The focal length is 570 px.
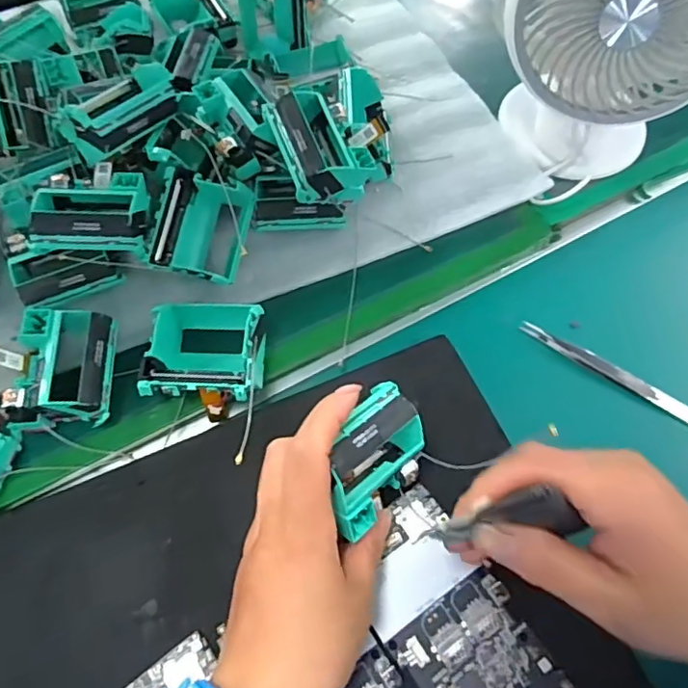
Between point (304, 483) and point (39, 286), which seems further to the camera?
point (39, 286)

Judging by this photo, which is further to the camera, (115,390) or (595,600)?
(115,390)

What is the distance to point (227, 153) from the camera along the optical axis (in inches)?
15.03

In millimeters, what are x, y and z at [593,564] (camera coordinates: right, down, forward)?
(99, 86, 232)

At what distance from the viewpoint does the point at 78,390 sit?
1.127 ft

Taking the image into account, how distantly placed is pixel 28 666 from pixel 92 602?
40 mm

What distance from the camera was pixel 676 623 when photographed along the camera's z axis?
223 mm

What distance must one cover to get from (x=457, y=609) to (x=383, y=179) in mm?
294

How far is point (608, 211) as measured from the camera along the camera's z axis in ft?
1.498

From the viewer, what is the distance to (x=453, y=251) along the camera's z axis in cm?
42.1

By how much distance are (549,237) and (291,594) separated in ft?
1.026

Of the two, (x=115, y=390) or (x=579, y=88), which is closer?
(x=115, y=390)

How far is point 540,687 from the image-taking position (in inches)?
11.49

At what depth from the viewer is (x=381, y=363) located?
0.387 meters

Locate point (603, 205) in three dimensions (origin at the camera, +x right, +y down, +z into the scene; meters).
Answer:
(0.206, -0.111, 0.449)

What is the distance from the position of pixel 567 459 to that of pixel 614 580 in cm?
4.8

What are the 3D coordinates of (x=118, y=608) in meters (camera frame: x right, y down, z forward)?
(-0.121, 0.141, 0.316)

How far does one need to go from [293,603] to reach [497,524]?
0.309 feet

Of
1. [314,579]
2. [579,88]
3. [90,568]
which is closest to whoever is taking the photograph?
[314,579]

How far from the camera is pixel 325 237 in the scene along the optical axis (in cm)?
41.2

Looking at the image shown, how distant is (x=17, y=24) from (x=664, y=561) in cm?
56.5

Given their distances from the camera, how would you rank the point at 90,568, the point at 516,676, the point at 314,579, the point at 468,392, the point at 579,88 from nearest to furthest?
the point at 314,579, the point at 516,676, the point at 90,568, the point at 468,392, the point at 579,88

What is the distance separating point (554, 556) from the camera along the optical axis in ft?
0.762
